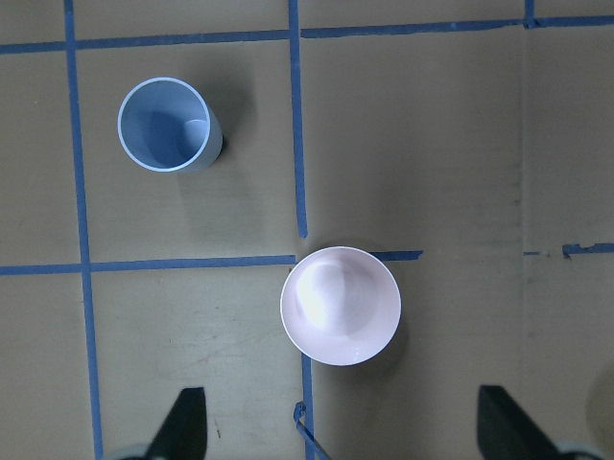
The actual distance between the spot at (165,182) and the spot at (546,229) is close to 41.1 centimeters.
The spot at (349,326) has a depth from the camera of 48.2 centimeters.
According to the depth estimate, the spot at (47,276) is 48.8 centimeters from the camera.
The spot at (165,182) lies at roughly 48.0 centimeters from the camera.
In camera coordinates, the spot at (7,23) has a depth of 47.0 centimeters.
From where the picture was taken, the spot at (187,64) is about 47.1 centimeters away.
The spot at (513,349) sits 48.3 centimeters from the camera.
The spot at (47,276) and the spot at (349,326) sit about 33.7 centimeters from each other.
